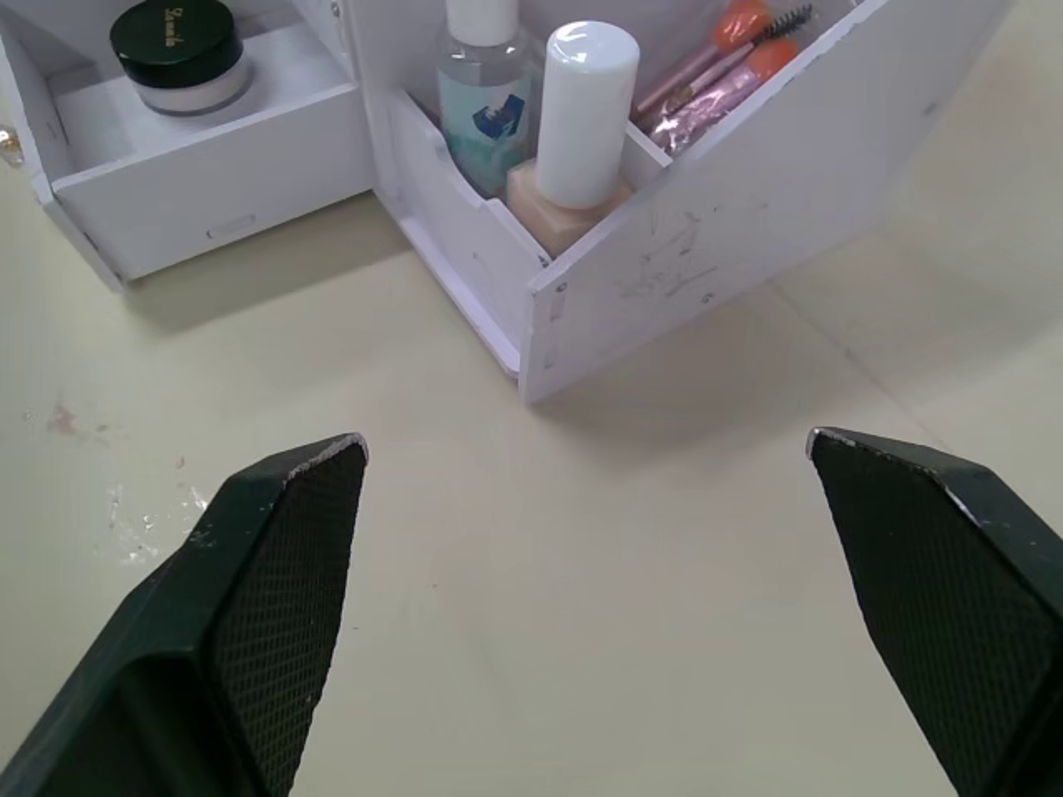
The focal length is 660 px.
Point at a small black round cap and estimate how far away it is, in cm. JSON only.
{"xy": [183, 42], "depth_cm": 27.7}
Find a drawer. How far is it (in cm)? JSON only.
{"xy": [150, 190], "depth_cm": 23.5}
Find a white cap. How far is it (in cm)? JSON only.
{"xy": [592, 57], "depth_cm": 16.3}
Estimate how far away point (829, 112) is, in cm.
20.2
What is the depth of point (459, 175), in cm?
22.8
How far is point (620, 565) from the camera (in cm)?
21.9
